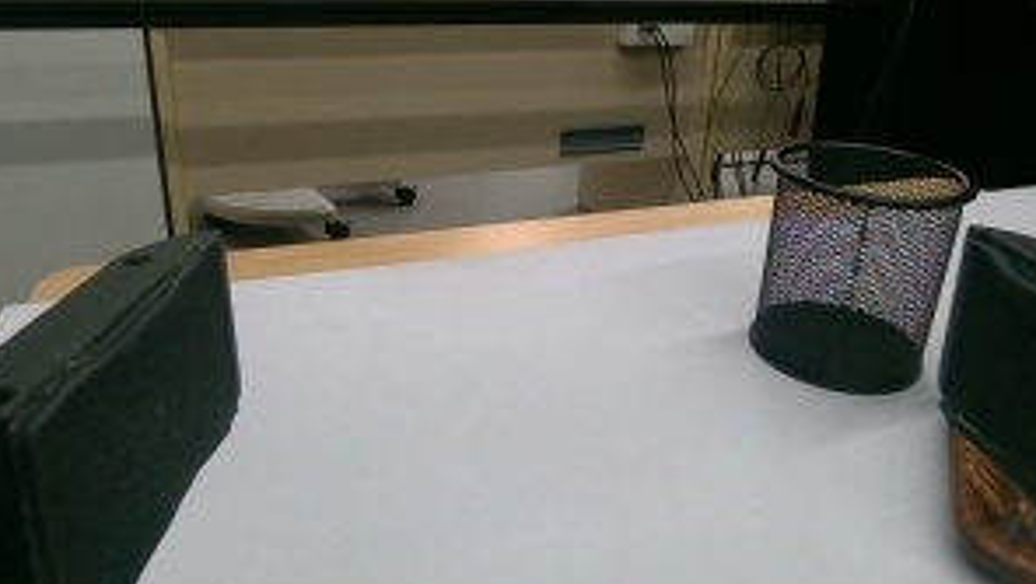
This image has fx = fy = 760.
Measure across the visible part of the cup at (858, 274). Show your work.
Real size ≈ 12.4 cm
Edges: (842, 389), (876, 150)
Apparent size = sqrt((876 - 842)^2 + (389 - 150)^2) = 241 px
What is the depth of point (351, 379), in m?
0.35
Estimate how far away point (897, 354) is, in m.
0.35
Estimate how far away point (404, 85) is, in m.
1.50
